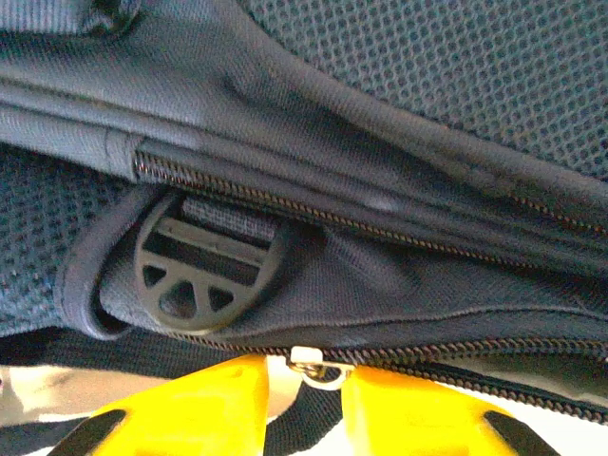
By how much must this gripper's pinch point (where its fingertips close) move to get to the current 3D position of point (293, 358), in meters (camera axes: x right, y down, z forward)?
(-0.003, -0.008, -0.012)

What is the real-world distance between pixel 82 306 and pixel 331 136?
0.213 ft

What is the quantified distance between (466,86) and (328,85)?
0.025m

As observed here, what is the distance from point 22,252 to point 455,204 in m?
0.093

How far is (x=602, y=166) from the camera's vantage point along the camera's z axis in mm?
65

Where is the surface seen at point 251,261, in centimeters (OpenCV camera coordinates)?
(-1.2, 0.7, 8.4)

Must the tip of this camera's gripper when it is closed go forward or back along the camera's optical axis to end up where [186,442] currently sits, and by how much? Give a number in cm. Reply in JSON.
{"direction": "back", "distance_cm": 3.5}

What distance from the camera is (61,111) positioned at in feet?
0.262

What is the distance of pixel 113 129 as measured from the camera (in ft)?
0.262

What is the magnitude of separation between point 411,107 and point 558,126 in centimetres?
2.6

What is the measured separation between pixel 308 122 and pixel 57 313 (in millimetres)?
70

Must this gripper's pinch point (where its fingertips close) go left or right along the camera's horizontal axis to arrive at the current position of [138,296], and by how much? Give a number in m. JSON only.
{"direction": "left", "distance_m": 0.036}

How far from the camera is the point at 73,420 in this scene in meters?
0.134

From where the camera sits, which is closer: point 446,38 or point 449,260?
point 446,38

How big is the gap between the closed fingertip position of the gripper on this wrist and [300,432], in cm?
4.7

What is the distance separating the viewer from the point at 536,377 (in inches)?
3.21

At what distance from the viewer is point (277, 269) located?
8.3 centimetres

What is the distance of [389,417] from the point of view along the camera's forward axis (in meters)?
0.064

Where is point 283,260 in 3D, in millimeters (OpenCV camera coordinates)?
(-5, 7, 84)

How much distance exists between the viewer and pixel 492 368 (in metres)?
0.082

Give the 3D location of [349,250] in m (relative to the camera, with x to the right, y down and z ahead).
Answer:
(0.010, 0.004, 0.087)

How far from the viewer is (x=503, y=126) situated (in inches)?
2.61

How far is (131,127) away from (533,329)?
0.094 meters
